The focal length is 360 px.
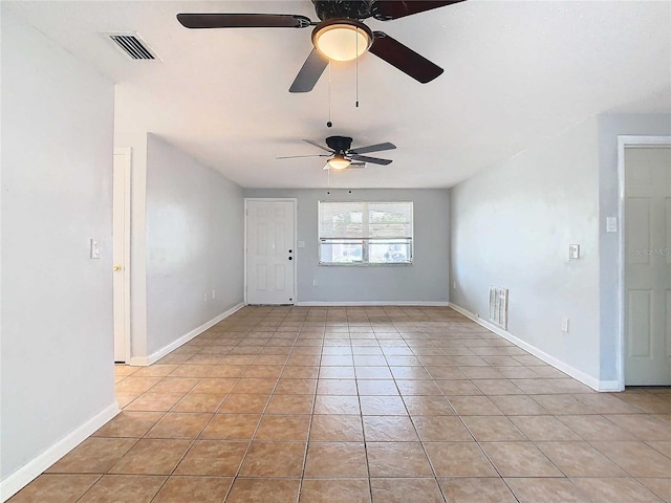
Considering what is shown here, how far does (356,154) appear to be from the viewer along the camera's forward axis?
3.49 metres

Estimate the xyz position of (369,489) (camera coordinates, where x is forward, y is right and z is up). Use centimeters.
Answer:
(168, 16, -112)

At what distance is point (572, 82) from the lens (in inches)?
91.8

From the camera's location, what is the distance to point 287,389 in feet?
9.32

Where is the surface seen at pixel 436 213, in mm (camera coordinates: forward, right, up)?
(6801, 1927, 729)

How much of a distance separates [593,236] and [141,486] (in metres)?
3.50

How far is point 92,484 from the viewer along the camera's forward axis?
5.67 feet

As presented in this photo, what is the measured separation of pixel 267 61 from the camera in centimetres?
211

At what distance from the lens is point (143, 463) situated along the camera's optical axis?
1.89m

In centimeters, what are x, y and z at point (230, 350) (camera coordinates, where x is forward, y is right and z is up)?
(389, -115, -108)

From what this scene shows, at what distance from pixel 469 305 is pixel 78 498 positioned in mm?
5305

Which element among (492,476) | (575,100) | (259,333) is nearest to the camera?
(492,476)

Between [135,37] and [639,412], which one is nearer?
[135,37]

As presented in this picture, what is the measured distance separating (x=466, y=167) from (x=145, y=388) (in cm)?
450

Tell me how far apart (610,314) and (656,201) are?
3.37ft

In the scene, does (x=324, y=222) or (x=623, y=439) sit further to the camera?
(x=324, y=222)

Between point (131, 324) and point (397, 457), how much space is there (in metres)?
2.73

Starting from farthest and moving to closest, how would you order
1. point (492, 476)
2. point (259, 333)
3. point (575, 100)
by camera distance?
point (259, 333) → point (575, 100) → point (492, 476)

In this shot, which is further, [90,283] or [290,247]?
[290,247]

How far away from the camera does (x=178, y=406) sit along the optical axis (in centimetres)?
257

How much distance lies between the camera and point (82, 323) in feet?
7.05

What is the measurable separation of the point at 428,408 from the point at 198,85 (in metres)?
2.74

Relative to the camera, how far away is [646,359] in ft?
9.64
